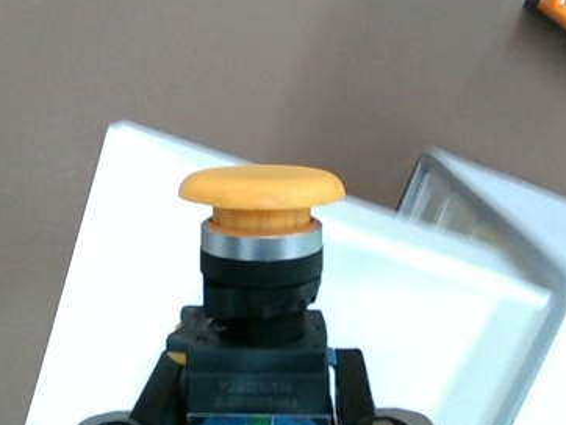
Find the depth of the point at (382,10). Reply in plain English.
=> The point at (382,10) appears at a camera distance of 46.4 centimetres.
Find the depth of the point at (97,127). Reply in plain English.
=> The point at (97,127) appears at a camera distance of 50.4 centimetres.
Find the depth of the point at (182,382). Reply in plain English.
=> The point at (182,382) appears at a camera distance of 15.0 centimetres.
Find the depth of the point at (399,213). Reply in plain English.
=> The point at (399,213) appears at a camera distance of 50.6 centimetres.
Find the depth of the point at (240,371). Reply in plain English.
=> The point at (240,371) appears at a camera distance of 13.9 centimetres.
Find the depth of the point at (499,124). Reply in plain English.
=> The point at (499,124) appears at a camera distance of 48.9 centimetres.
